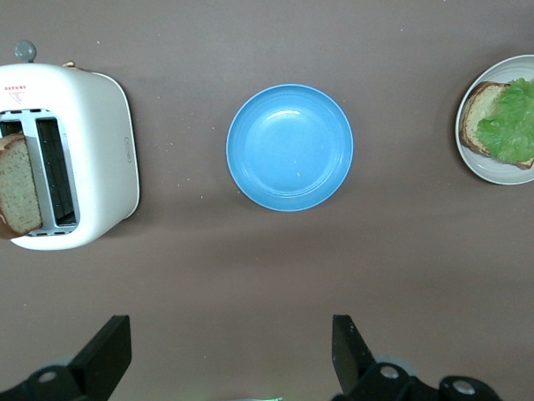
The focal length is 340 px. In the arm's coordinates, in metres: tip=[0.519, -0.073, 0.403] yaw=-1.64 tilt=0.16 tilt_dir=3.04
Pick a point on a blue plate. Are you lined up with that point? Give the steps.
Blue plate: at (289, 144)
Spot straight below the gripper: (249, 169)
Gap right in the image: about 0.065 m
Gap up in the image: about 0.040 m
Image right, in the arm's axes = (cos(yaw), sin(yaw)) = (cos(-1.64), sin(-1.64)) = (-0.069, -0.998)
Image up, in the arm's axes = (-sin(yaw), cos(yaw)) = (0.998, -0.069)
Move = gap right * image right + gap up * image up = 0.065 * (-0.069, -0.998) + 0.040 * (0.998, -0.069) = (0.035, -0.068) m
Target = tip + move = (0.519, -0.073) + (0.035, -0.068) = (0.554, -0.141) m
Distance to move = sqrt(0.035^2 + (-0.068)^2) = 0.076 m
Lined up (within 0.02 m)? 0.076 >= 0.02, so no
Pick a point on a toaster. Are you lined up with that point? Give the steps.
Toaster: at (70, 111)
Spot straight below the gripper: (249, 169)
Gap right in the image: about -0.198 m
Gap up in the image: about 0.098 m
Image right, in the arm's axes = (cos(yaw), sin(yaw)) = (cos(-1.64), sin(-1.64)) = (-0.069, -0.998)
Image up, in the arm's axes = (-sin(yaw), cos(yaw)) = (0.998, -0.069)
Move = gap right * image right + gap up * image up = -0.198 * (-0.069, -0.998) + 0.098 * (0.998, -0.069) = (0.111, 0.191) m
Target = tip + move = (0.519, -0.073) + (0.111, 0.191) = (0.630, 0.118) m
Distance to move = sqrt(0.111^2 + 0.191^2) = 0.221 m
Lined up (within 0.02 m)? 0.221 >= 0.02, so no
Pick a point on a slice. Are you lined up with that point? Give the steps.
Slice: at (3, 185)
Spot straight below the gripper: (249, 169)
Gap right in the image: about -0.249 m
Gap up in the image: about 0.026 m, after correcting for the viewing angle (in raw pixels, the point is below the landing spot)
Image right, in the arm's axes = (cos(yaw), sin(yaw)) = (cos(-1.64), sin(-1.64)) = (-0.069, -0.998)
Image up, in the arm's axes = (-sin(yaw), cos(yaw)) = (0.998, -0.069)
Move = gap right * image right + gap up * image up = -0.249 * (-0.069, -0.998) + 0.026 * (0.998, -0.069) = (0.043, 0.247) m
Target = tip + move = (0.519, -0.073) + (0.043, 0.247) = (0.562, 0.174) m
Distance to move = sqrt(0.043^2 + 0.247^2) = 0.251 m
Lined up (within 0.02 m)? 0.251 >= 0.02, so no
